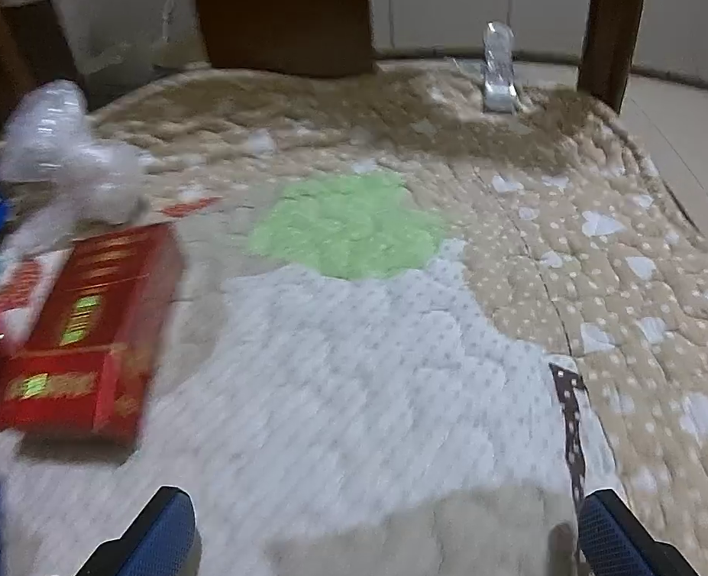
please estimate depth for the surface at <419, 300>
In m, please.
about 0.169 metres
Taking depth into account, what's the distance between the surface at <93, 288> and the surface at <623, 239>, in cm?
about 21.5 centimetres
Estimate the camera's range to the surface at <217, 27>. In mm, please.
about 240 millimetres
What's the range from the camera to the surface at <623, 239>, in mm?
about 178 millimetres
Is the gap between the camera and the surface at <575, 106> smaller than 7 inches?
no
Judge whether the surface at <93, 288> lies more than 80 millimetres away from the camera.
yes
